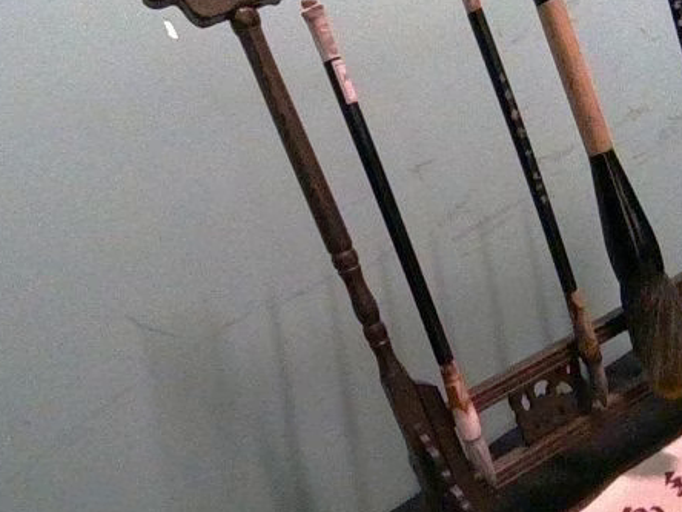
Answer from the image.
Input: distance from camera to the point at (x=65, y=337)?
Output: The depth is 343 millimeters.
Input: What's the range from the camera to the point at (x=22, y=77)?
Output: Around 325 millimeters.
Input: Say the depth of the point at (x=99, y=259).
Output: About 346 millimeters from the camera.
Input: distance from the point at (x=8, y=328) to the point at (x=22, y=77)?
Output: Roughly 137 millimeters in a straight line.
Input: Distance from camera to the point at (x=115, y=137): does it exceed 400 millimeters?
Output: No
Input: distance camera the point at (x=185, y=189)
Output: Looks like 356 millimeters.
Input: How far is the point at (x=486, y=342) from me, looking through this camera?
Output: Estimated at 384 millimeters.
